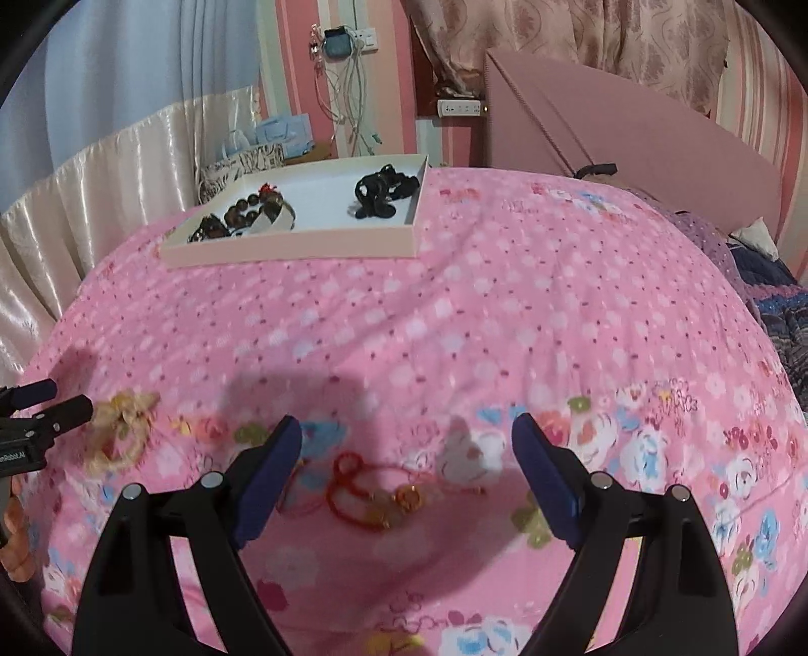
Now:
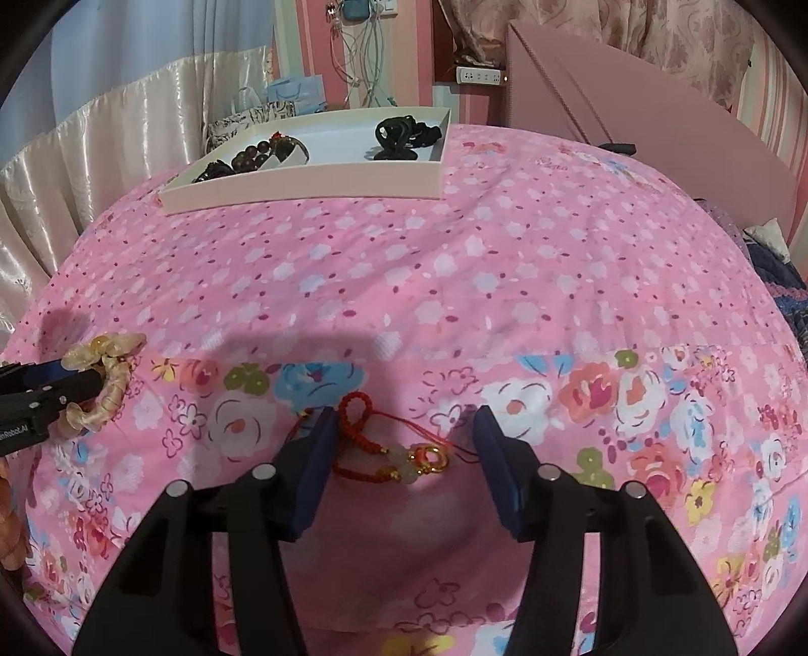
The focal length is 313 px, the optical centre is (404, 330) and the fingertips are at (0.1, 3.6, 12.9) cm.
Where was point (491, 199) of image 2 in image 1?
[461, 256]
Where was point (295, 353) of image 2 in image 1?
[292, 413]
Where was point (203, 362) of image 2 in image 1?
[214, 419]
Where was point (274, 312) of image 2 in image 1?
[272, 376]
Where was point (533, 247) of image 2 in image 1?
[498, 302]
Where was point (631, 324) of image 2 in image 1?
[587, 370]
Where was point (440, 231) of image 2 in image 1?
[413, 294]
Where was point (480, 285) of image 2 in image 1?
[446, 346]
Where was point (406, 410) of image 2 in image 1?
[383, 460]
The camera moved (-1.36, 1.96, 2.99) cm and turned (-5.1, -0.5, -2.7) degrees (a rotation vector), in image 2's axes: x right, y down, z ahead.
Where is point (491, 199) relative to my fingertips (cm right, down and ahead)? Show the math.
In image 1: (461, 256)
Lens distortion: too large to triangulate
Estimated depth ≈ 22.8 cm
Right of the camera ≈ 6.9 cm
Down from the camera ≈ -10.6 cm
From the fingertips = (right, down, depth) - fingertips = (6.9, -10.6, 22.8) - (0.1, 3.6, 12.9) = (6.8, -14.2, 9.9) cm
Is that point where the fingertips would close? no
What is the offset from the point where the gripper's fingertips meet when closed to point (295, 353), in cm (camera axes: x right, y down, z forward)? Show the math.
In image 1: (292, 413)
Lens distortion: too large to triangulate
Estimated depth ≈ 14.8 cm
Right of the camera ≈ -5.4 cm
Down from the camera ≈ 1.1 cm
From the fingertips = (right, down, depth) - fingertips = (-5.4, 1.1, 14.8) - (0.1, 3.6, 12.9) = (-5.5, -2.5, 1.9) cm
Is that point where the fingertips would close? no
